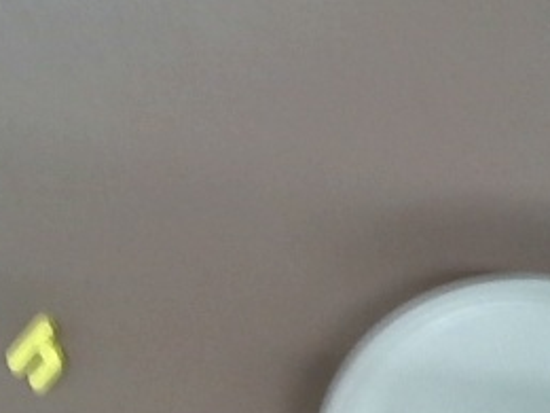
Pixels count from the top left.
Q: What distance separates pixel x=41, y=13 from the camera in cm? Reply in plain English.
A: 40.9 centimeters.
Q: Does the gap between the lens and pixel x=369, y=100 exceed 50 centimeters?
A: no
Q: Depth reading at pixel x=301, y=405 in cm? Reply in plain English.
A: The depth is 43.0 centimeters.
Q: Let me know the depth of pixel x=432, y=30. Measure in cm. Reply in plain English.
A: 39.3 centimeters from the camera.
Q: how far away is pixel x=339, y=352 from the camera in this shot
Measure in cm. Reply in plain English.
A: Maybe 42.4 centimeters.
